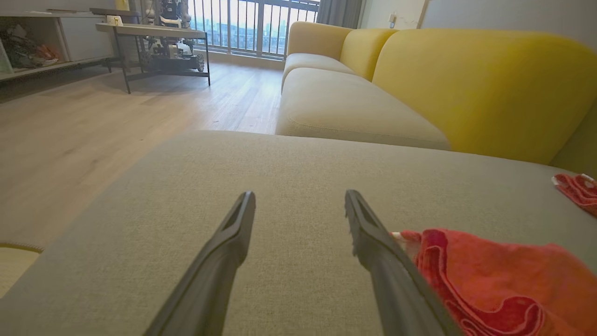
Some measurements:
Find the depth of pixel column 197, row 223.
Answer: The depth is 248mm.
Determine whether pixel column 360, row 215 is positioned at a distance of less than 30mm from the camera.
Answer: No
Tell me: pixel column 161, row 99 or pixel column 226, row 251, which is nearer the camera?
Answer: Pixel column 226, row 251 is nearer the lens.
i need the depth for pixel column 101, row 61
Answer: About 2253mm from the camera.
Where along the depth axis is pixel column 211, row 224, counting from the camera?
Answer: 247mm from the camera.
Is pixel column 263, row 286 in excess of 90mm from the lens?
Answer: Yes
